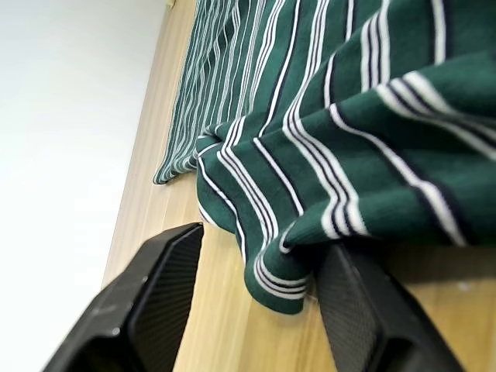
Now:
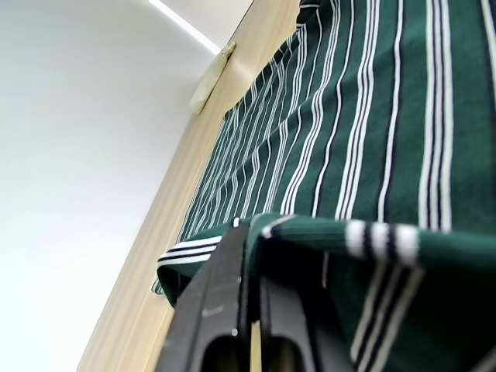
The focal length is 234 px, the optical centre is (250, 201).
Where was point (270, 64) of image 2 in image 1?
out of view
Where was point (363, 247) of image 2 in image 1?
on the gripper
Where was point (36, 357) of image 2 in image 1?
[44, 260]
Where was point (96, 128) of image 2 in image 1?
[42, 23]
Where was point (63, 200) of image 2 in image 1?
[26, 110]
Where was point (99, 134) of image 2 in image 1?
[47, 30]
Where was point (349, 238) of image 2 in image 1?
moved
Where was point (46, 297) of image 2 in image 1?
[39, 208]
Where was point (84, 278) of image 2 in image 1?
[71, 190]
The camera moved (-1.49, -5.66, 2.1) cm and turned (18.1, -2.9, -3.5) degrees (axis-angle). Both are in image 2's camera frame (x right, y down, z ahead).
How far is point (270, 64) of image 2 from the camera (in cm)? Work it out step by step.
Same point in image 1: out of view, so can't triangulate
Depth by eye: about 33.7 cm
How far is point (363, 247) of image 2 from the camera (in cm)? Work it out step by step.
Same point in image 1: it moves with the camera, so can't triangulate
Depth by eye: about 5.8 cm
